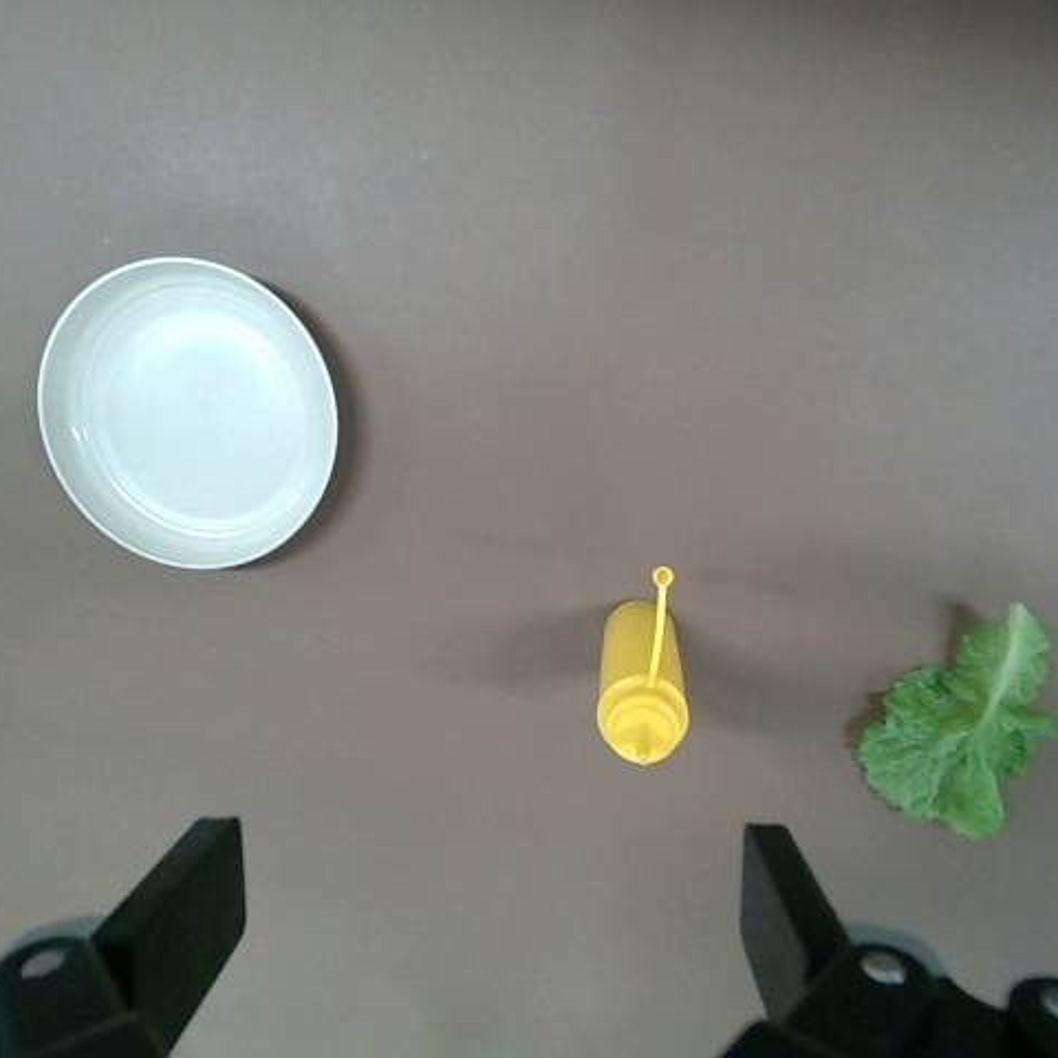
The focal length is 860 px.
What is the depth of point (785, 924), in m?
0.118
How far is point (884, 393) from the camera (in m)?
0.535
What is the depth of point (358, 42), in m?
0.513
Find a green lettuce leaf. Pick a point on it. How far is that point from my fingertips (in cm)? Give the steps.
Where the fingertips would meet: pixel (500, 843), depth ≈ 16.4 cm
Green lettuce leaf: pixel (959, 728), depth ≈ 55.7 cm
Forward = object depth − fingertip depth = 55.7 − 16.4 = 39.3 cm
Right of the fingertips ≈ 27.6 cm
Down from the fingertips ≈ 6.9 cm
Total distance = √(forward² + right² + down²) = √(39.3² + 27.6² + 6.9²) = 48.5 cm
